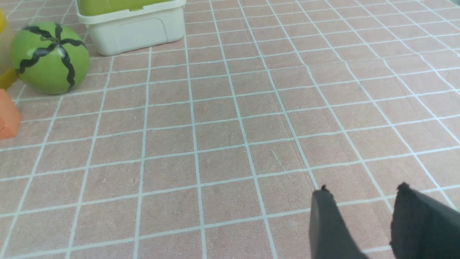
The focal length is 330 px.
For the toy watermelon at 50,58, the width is 74 millimetres.
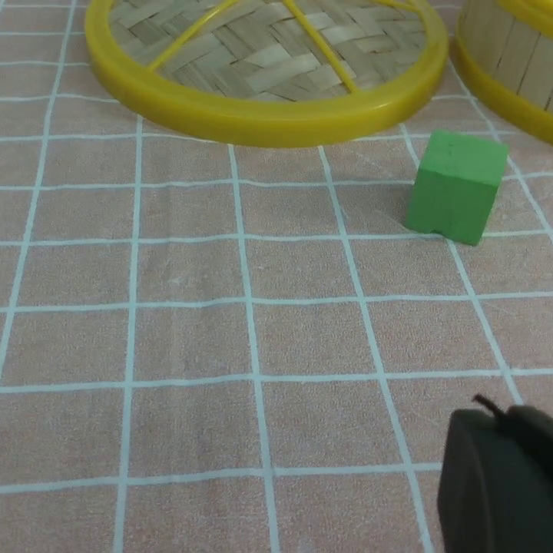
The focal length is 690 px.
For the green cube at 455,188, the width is 34 millimetres.
